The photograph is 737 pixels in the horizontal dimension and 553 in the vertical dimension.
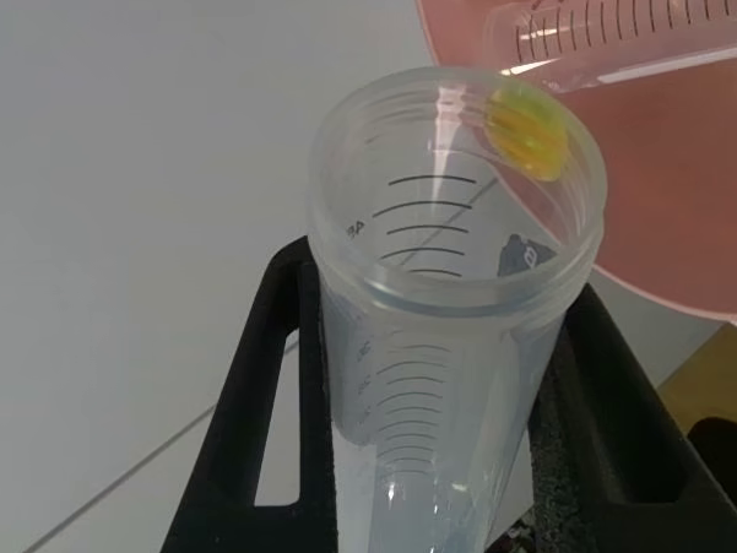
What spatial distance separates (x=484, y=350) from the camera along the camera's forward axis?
0.097m

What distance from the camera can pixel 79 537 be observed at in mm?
376

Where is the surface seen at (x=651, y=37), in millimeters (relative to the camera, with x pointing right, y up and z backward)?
(76, 64, -214)

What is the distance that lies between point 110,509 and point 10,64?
225 millimetres

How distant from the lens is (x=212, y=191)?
32.1 cm

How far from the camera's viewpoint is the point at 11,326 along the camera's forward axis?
11.62 inches

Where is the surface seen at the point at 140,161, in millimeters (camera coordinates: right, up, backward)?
(-85, 43, -293)

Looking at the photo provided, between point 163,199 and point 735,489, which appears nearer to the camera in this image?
point 163,199

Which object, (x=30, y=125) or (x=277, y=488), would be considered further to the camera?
(x=277, y=488)

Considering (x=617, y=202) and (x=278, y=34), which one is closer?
(x=617, y=202)

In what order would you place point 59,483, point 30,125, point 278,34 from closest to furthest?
point 30,125 < point 278,34 < point 59,483

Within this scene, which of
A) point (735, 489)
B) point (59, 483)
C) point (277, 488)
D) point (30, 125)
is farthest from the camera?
point (735, 489)

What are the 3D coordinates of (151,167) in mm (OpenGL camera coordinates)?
(-82, 41, -297)

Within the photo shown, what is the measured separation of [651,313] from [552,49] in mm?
503

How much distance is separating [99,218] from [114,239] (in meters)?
0.012

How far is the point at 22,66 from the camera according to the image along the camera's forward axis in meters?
0.247

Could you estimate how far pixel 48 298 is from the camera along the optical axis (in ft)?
0.979

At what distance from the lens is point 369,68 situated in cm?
33.8

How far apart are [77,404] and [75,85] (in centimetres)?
14.2

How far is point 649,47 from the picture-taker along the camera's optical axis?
0.216m

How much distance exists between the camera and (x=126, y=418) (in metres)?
0.357

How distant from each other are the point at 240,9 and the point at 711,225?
0.577 ft
